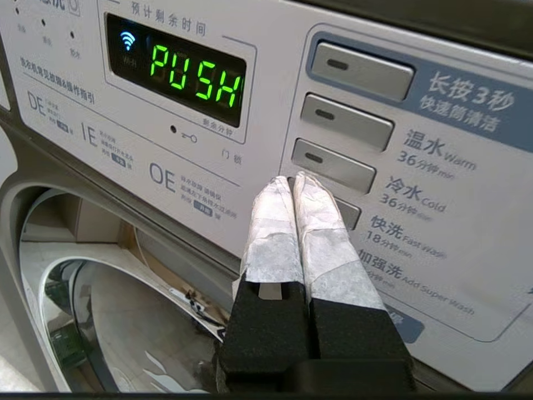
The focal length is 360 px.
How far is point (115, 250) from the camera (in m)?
0.290
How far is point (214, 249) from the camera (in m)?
0.179
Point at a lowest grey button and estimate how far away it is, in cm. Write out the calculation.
Pixel: (375, 75)
Edge pixels: (314, 57), (408, 85)
Apparent size = √((408 - 314)² + (85 - 57)²) = 98 px
True size ≈ 2.8 cm
Depth = focal length · true size / apparent size = 360 · 2.8 / 98 = 10.3 cm
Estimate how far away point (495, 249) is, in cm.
10.5
